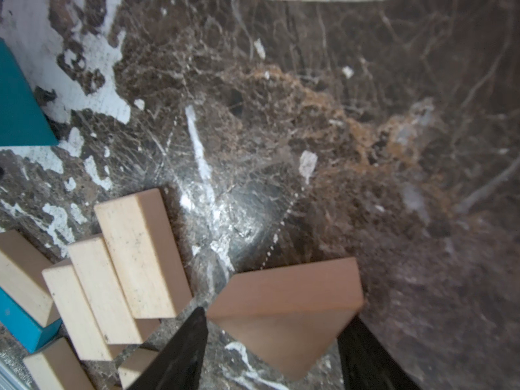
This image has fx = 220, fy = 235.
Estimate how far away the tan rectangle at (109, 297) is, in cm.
11.4
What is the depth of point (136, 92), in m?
0.103
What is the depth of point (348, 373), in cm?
8.3
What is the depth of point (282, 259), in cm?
10.1
